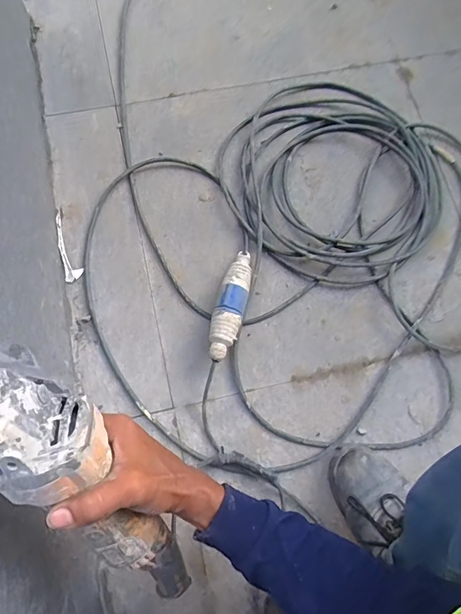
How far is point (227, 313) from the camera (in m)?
0.674
